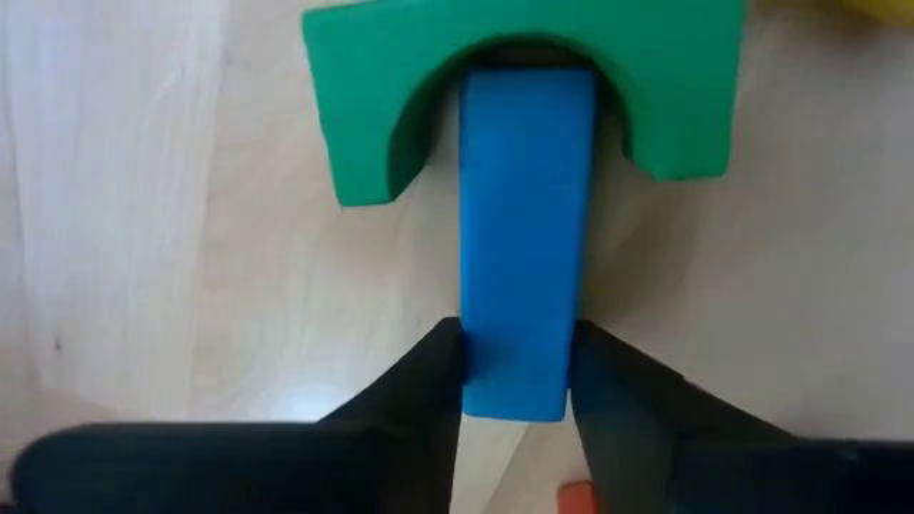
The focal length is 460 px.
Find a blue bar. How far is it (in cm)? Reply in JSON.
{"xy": [521, 234], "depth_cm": 8.9}
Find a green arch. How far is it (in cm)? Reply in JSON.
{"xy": [657, 72], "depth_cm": 6.8}
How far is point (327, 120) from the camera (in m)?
0.08
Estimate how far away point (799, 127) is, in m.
0.09
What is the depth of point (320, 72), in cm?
7.2
